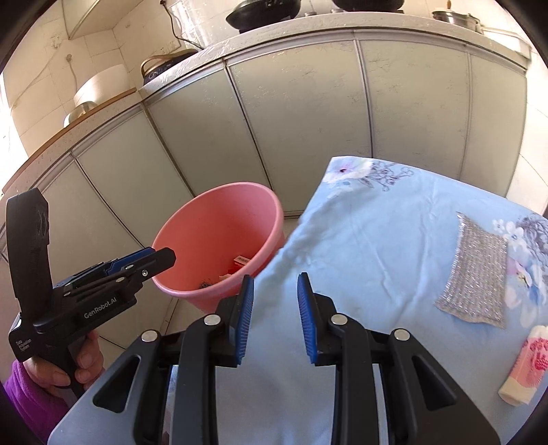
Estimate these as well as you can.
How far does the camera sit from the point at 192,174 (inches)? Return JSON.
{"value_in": 33.3}
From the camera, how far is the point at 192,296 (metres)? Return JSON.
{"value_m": 0.219}
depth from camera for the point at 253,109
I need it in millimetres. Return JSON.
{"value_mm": 606}
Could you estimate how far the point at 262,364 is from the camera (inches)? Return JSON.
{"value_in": 6.3}
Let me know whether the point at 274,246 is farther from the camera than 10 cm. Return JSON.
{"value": true}
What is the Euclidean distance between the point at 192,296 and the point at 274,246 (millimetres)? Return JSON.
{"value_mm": 114}
